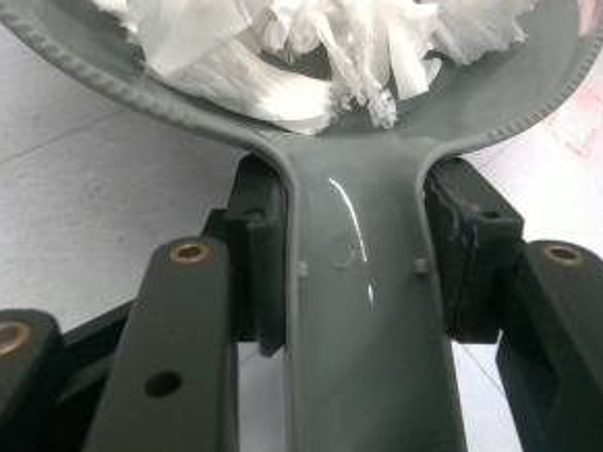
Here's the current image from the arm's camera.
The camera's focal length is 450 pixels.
Query: Need depth of point x=90, y=390 from the camera. Reply in plain English.
Result: The depth is 6.2 cm.
Query: Given point x=353, y=421 and point x=369, y=5, return the one closer to the camera. Reply in plain English.
Result: point x=353, y=421
Query: For the log: distance between the paper at pixel x=338, y=36 and point x=262, y=382? Reply in plain English.
Result: Estimated: 9.7 cm.
Query: Estimate how far from the lens point x=262, y=382 is. Reply in plain English.
Result: It's roughly 13.3 cm from the lens.
Query: Which is further off, point x=73, y=251 or the paper at pixel x=338, y=36? Reply in plain English.
Result: Point x=73, y=251 is the more distant one.
